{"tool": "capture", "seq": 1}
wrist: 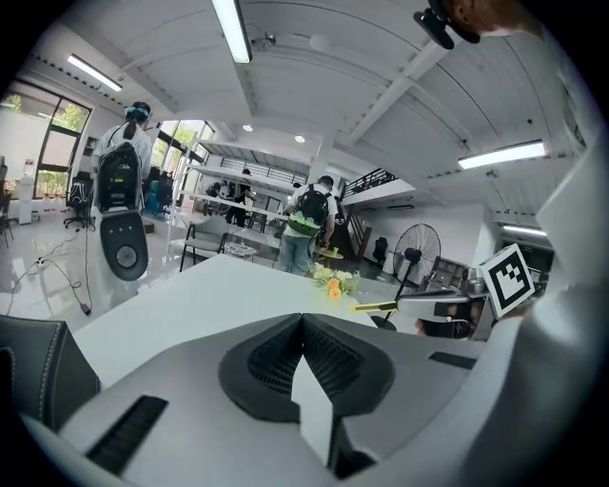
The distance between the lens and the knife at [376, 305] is 21.2 centimetres.
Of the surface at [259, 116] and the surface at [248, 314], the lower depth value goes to the surface at [248, 314].
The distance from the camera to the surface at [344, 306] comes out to 46.9 centimetres.
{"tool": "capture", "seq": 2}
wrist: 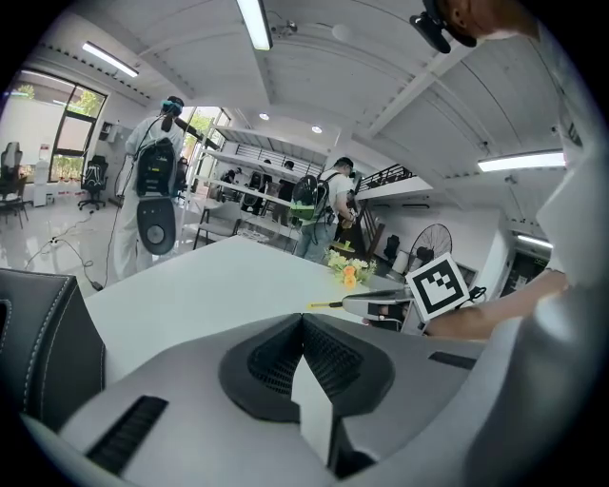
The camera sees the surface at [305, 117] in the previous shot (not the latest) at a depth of 210.6 centimetres.
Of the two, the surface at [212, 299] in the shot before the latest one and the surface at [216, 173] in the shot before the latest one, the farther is the surface at [216, 173] in the shot before the latest one.
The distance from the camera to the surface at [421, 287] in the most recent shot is 14.7 centimetres.
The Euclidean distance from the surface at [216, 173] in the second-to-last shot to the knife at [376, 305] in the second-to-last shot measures 255.6 centimetres.
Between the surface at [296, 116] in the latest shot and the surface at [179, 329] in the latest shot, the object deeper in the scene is the surface at [296, 116] in the latest shot.
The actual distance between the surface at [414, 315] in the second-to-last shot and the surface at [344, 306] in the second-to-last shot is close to 32.6 centimetres.
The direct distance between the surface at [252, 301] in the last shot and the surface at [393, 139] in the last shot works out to 325.1 centimetres.
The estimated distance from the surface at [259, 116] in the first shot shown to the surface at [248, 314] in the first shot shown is 322.5 centimetres.
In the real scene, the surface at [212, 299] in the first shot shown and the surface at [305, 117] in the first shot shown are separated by 304.9 centimetres, point to point.
